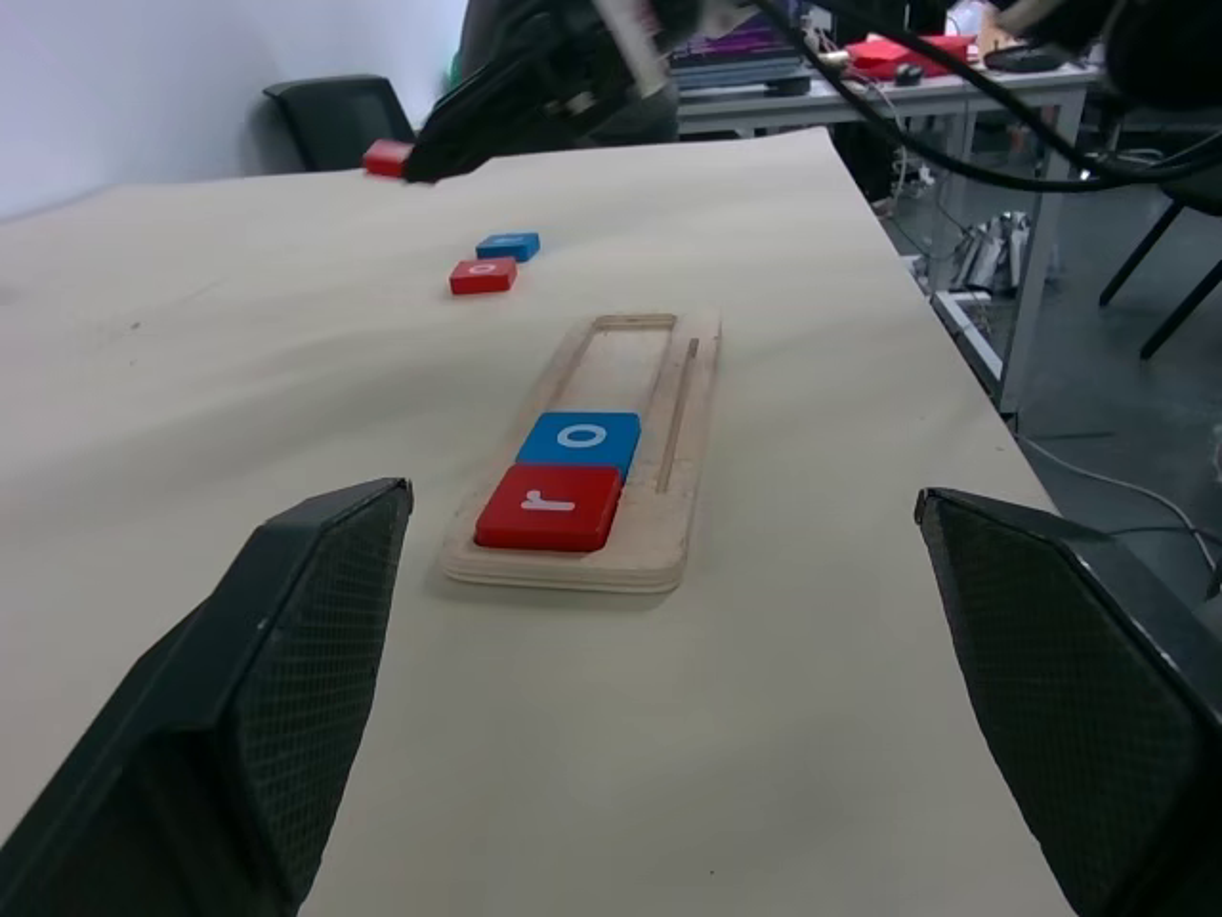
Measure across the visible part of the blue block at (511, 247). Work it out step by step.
True size: about 3.9 cm
Endpoints: (476, 247), (539, 247)
Size in pixels = 539 - 476 = 63 px
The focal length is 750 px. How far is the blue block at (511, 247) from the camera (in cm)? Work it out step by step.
Depth = focal length * true size / size in pixels = 750 * 3.9 / 63 = 46.4 cm
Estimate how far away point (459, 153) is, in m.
0.301
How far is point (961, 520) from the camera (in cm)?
9.3
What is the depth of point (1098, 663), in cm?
6.6
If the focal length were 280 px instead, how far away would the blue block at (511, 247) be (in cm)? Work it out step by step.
Depth = focal length * true size / size in pixels = 280 * 3.9 / 63 = 17.3 cm
